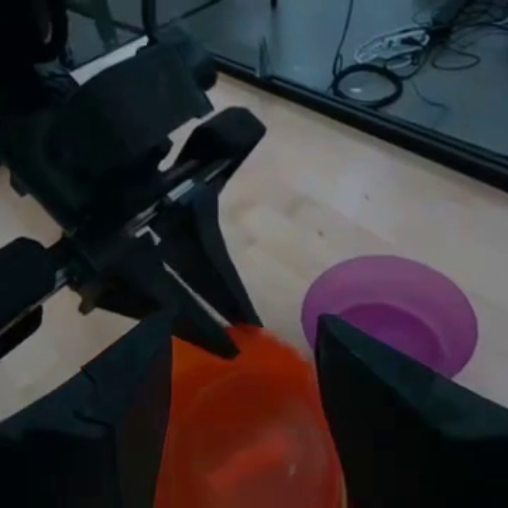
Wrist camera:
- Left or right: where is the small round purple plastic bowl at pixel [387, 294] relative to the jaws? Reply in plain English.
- Measured against the claw, the small round purple plastic bowl at pixel [387, 294] lies right.
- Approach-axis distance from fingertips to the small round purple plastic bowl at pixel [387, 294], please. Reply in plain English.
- Along the gripper's pointing direction, the small round purple plastic bowl at pixel [387, 294] lies ahead of the fingertips by 250 mm.
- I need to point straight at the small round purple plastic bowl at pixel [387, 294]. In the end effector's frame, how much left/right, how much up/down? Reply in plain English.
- To center the small round purple plastic bowl at pixel [387, 294] on the tool axis, the gripper moves 150 mm right and 108 mm down.
